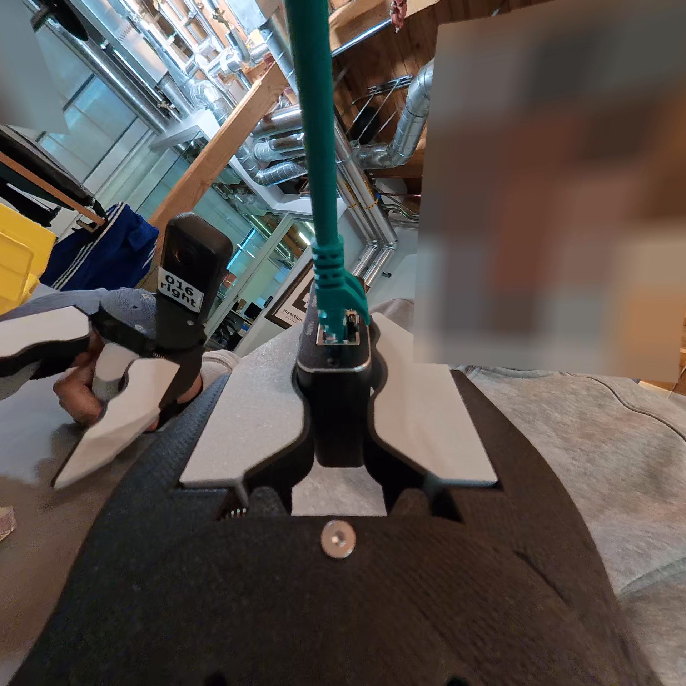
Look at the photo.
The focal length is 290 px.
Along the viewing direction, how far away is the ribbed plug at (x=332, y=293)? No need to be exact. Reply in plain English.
Estimated at 85 millimetres.
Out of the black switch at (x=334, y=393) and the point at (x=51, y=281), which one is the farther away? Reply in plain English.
The point at (x=51, y=281).
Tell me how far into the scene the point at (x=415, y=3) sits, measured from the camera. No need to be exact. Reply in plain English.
Roughly 1796 millimetres from the viewpoint.
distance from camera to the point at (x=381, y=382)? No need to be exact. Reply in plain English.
92 millimetres or so.
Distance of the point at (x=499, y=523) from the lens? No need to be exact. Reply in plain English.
Close to 56 millimetres.
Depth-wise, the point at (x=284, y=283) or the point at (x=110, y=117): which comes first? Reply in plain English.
The point at (x=284, y=283) is closest.
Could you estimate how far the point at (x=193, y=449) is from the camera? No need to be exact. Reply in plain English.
69 millimetres or so.
